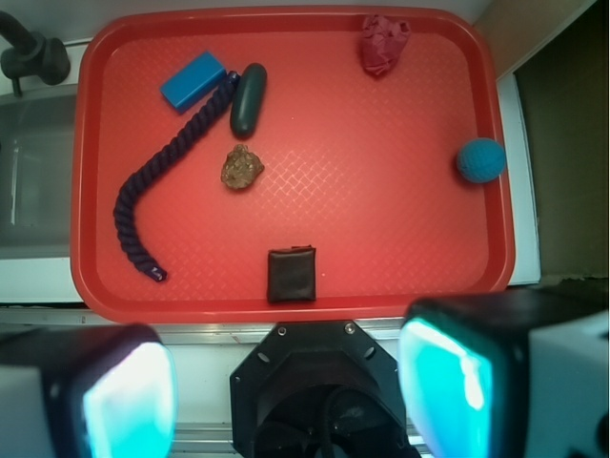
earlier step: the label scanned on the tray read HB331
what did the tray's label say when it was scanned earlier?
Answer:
the tray's label read HB331.
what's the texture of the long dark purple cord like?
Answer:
twisted, with spiral ridges
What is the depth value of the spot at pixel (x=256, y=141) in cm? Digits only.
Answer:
30.2
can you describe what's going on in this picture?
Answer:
a red tray sits beside a sink with a handful of small objects spread out on it, including a twisted dark cord, a ball and a crumpled pinkish-red thing. parts of the gripper show along the bottom edge, with bright cyan glowing areas on both sides.
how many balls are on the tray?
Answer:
there's just one ball on the tray.
